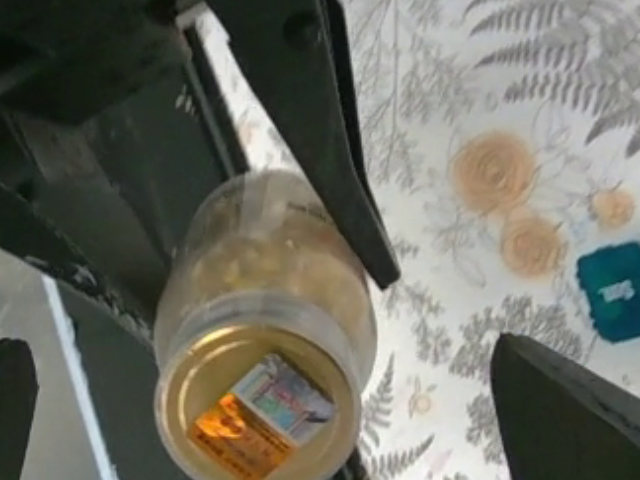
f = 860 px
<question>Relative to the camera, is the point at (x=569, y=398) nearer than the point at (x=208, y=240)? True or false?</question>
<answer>True</answer>
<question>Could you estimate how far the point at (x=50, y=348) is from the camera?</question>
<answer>19.3 inches</answer>
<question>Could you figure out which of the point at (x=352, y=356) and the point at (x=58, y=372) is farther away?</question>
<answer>The point at (x=58, y=372)</answer>
